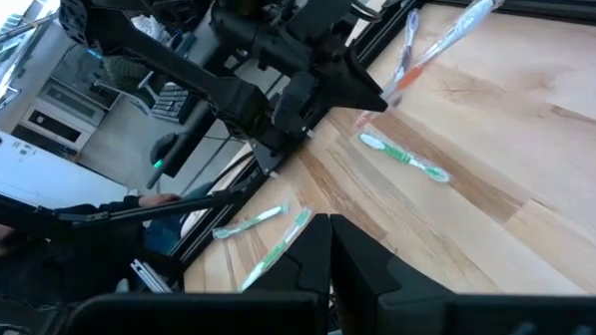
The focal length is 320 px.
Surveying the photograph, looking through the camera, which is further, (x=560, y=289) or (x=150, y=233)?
(x=150, y=233)

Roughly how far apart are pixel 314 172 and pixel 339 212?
10.9 cm

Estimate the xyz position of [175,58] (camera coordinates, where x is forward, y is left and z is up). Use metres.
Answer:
(0.506, 0.191, 0.170)

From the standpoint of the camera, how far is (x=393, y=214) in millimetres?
408

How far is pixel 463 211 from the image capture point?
0.35 metres

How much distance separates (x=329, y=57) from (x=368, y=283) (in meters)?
0.30

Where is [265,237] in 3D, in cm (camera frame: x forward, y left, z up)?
(56.7, 5.8, -12.3)

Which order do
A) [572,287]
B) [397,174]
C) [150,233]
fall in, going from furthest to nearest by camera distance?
[150,233] > [397,174] > [572,287]

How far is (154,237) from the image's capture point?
1.36m

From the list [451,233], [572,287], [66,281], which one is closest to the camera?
[572,287]

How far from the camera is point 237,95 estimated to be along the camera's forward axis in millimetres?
550

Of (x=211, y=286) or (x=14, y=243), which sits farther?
(x=14, y=243)

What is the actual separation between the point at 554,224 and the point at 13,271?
147.8cm

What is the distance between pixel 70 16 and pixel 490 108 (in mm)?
560

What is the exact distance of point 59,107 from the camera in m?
4.57

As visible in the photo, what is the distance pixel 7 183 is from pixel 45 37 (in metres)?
2.10

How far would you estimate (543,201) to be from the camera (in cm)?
30.1

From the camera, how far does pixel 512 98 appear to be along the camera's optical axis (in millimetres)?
374

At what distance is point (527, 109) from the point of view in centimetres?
35.5

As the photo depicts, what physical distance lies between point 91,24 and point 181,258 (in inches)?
18.80

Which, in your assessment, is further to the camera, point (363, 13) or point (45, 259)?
point (45, 259)

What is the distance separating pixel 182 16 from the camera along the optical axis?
1.082 feet

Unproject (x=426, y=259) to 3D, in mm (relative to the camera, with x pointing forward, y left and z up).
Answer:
(352, -141, -101)
